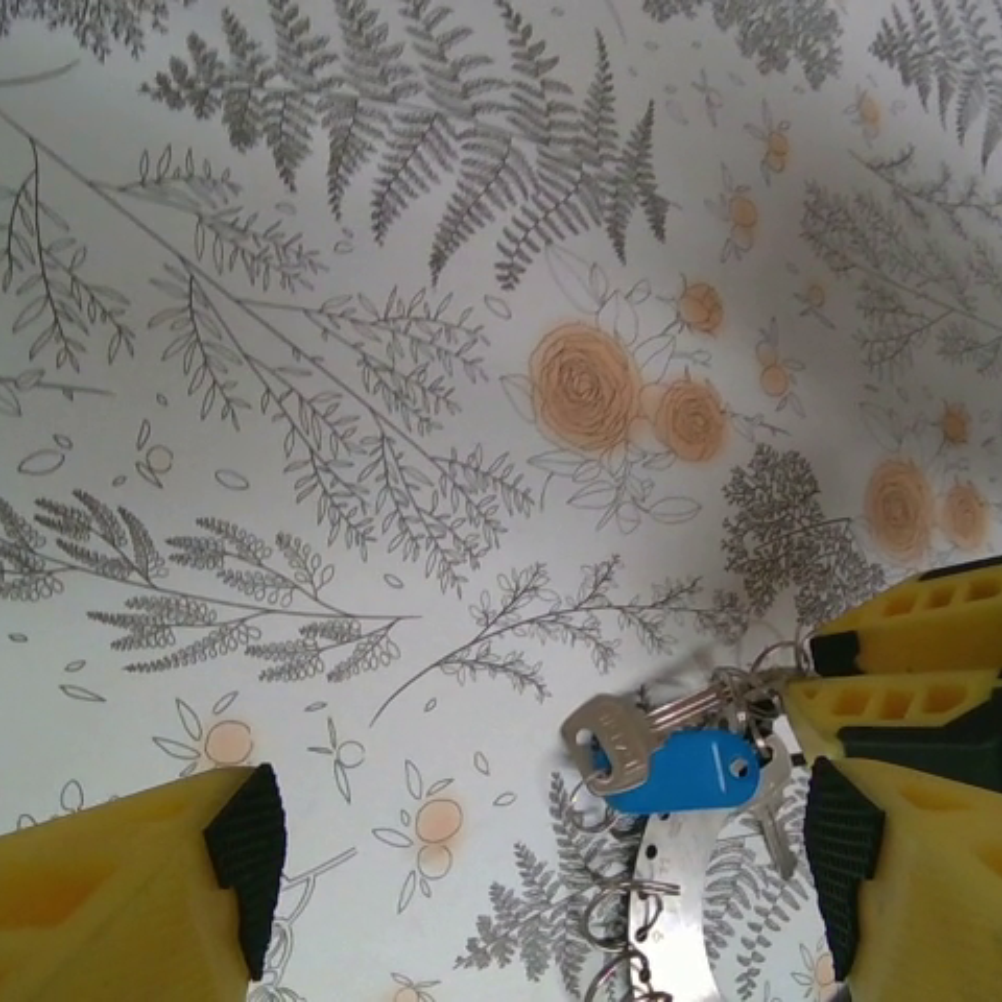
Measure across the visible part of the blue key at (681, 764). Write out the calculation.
Physical size ≈ 2.1 cm
Opposite edges: (679, 731), (686, 810)
Size in pixels = √((686 - 679)² + (810 - 731)²) = 79 px
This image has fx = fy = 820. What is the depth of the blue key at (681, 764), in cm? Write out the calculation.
Distance = focal length × physical size / size in pixels = 820 × 2.1 / 79 = 21.8 cm
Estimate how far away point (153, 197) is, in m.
0.192
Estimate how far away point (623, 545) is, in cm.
24.8
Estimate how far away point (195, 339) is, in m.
0.194
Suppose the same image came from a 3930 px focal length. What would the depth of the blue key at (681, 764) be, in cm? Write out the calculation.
Distance = focal length × physical size / size in pixels = 3930 × 2.1 / 79 = 104.5 cm
